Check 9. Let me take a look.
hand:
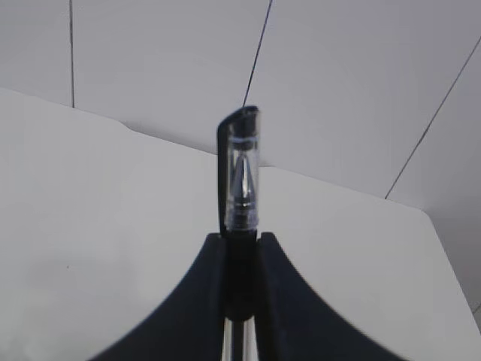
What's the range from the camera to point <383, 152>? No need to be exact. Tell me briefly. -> The depth is 83 cm.
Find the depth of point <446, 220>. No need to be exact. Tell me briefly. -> Roughly 89 cm from the viewpoint.
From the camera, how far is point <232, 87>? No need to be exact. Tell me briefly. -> 81 cm from the camera.
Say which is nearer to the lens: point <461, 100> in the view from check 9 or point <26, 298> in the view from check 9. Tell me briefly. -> The nearer one is point <26, 298> in the view from check 9.
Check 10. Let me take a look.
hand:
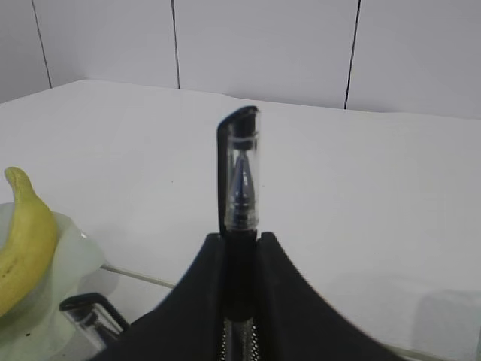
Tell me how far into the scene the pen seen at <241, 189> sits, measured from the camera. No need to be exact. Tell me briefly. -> Somewhere near 11 cm.
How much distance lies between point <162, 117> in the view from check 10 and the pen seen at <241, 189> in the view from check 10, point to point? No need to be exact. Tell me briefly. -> I'd say 65 cm.
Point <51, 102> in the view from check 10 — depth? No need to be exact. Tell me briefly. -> Maybe 82 cm.
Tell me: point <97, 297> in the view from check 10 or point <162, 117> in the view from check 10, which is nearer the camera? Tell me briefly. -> Looks like point <97, 297> in the view from check 10.
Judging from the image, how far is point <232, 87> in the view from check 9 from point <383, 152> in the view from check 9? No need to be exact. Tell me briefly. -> roughly 37 cm
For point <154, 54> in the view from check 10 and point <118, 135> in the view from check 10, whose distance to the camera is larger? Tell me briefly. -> The more distant is point <154, 54> in the view from check 10.
